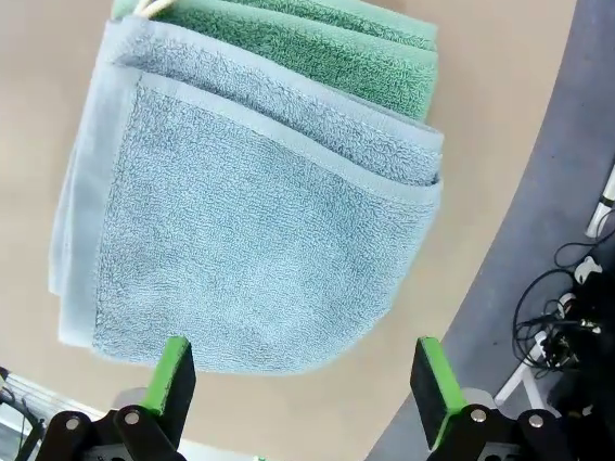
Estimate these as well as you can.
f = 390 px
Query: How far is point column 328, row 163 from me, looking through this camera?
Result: Approx. 15.6 cm.
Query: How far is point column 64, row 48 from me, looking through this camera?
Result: Approx. 18.6 cm.
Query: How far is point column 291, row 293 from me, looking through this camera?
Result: Approx. 19.4 cm.
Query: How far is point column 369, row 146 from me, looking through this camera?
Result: Approx. 15.1 cm.
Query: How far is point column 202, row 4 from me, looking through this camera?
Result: Approx. 16.0 cm.
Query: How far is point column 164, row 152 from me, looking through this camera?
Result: Approx. 15.9 cm.
